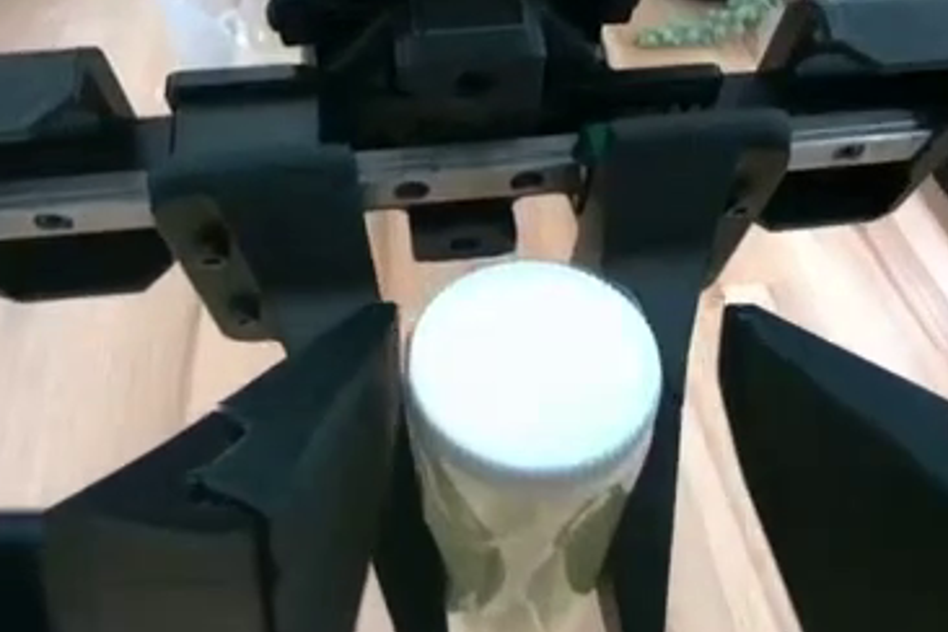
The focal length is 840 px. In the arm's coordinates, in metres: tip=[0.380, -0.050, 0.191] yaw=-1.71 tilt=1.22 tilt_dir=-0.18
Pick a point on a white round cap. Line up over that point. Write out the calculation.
White round cap: pixel (534, 376)
Spot straight below the gripper: (574, 335)
Offset right in the picture: about -0.008 m
Offset up in the picture: about -0.015 m
Picture right, in the arm's axes = (cos(yaw), sin(yaw)) = (cos(-1.71), sin(-1.71)) = (-0.139, -0.990)
Picture up, in the arm's axes = (-sin(yaw), cos(yaw)) = (0.990, -0.139)
Move = offset right * picture right + offset up * picture up = -0.008 * (-0.139, -0.990) + (-0.015) * (0.990, -0.139) = (-0.014, 0.010) m
Goal = tip + move = (0.380, -0.050) + (-0.014, 0.010) = (0.366, -0.040) m
Length of the move = sqrt((-0.014)^2 + 0.010^2) = 0.017 m
Lined up before moving (within 0.02 m)? 0.017 < 0.02, so yes
